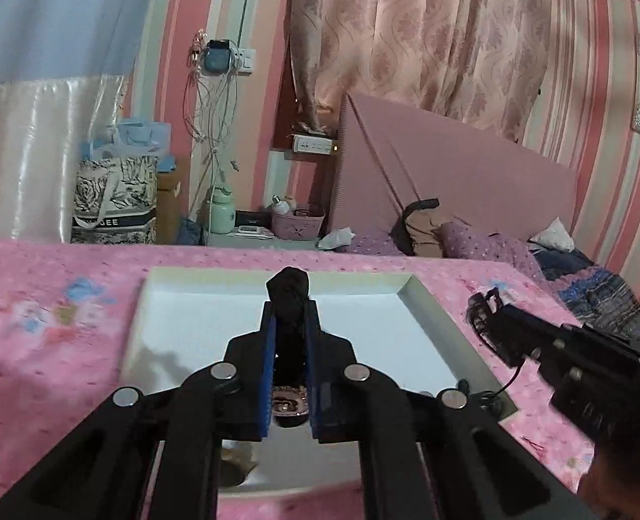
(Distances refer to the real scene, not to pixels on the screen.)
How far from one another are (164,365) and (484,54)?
1.61 metres

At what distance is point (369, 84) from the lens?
1056mm

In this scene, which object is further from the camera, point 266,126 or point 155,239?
point 266,126

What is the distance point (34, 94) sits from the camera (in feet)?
1.03

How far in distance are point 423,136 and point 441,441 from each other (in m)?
1.29

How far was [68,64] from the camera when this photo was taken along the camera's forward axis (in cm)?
34.2

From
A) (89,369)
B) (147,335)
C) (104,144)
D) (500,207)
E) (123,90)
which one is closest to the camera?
(89,369)

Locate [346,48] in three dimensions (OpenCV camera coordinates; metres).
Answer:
(0.111, -0.745, 0.942)

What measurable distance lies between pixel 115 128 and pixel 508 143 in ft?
5.76

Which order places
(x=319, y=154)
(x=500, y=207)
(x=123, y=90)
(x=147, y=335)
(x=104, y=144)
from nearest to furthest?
(x=147, y=335) < (x=104, y=144) < (x=123, y=90) < (x=319, y=154) < (x=500, y=207)

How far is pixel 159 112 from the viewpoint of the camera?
90.0cm

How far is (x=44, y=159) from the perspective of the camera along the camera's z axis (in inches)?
15.11

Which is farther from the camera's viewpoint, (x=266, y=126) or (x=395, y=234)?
(x=395, y=234)

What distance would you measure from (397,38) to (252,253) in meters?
1.07

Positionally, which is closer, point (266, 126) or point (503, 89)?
point (266, 126)

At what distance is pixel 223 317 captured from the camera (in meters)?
0.31

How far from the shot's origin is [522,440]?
0.23m

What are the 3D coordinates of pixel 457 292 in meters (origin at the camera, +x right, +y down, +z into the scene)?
(0.206, 0.051, 0.440)

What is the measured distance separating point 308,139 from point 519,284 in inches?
33.67

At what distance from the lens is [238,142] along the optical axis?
3.420 feet

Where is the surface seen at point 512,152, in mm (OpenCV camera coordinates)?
(1032, -534, 1374)

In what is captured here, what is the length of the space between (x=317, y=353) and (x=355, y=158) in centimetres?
107.8

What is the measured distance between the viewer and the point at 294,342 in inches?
4.28
